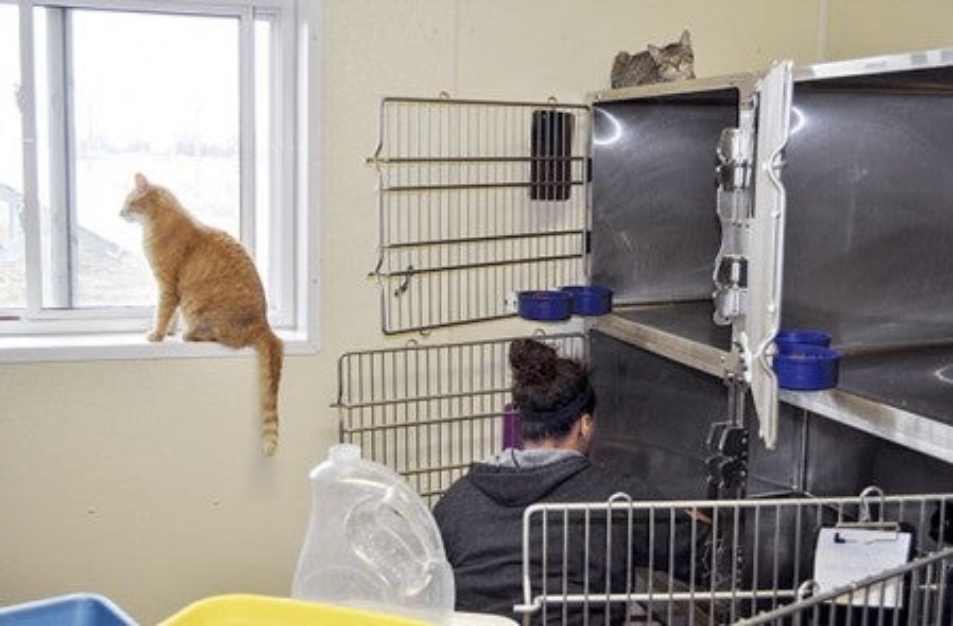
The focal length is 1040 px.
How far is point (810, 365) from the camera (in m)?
1.502
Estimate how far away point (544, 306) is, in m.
2.229
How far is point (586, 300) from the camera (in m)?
2.273
